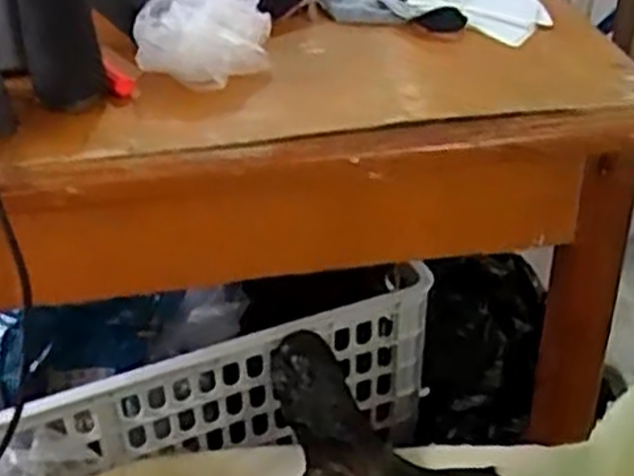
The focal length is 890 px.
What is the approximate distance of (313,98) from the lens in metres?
0.624

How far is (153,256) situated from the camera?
0.613 meters

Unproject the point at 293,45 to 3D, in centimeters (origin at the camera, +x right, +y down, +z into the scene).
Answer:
(-1.8, -14.9, 68.9)

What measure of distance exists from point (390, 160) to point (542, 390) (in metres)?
0.336

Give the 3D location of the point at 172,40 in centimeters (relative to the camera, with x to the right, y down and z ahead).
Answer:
(-10.1, -13.8, 62.5)

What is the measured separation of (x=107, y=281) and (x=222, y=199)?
0.346 feet

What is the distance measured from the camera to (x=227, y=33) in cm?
62.8

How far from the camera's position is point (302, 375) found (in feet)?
2.838

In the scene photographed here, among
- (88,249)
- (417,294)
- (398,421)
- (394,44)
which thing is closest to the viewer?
(88,249)

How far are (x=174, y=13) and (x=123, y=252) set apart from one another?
0.579 feet

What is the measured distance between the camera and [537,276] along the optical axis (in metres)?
1.120

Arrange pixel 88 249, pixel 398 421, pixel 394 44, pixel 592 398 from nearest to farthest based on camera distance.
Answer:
1. pixel 88 249
2. pixel 394 44
3. pixel 592 398
4. pixel 398 421

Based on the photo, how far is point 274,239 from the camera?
0.622 meters

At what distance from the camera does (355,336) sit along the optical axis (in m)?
0.937

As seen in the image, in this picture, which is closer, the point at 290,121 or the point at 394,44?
the point at 290,121

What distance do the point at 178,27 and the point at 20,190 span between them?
16.4 cm

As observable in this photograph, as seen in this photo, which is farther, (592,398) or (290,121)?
(592,398)

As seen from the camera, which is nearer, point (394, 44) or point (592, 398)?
point (394, 44)

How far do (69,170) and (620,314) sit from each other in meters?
0.895

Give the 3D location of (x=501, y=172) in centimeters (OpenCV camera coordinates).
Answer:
(12.6, -4.5, 60.4)

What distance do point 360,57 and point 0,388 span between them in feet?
1.585

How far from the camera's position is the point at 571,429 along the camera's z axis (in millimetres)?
809

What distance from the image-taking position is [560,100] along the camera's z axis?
23.26 inches
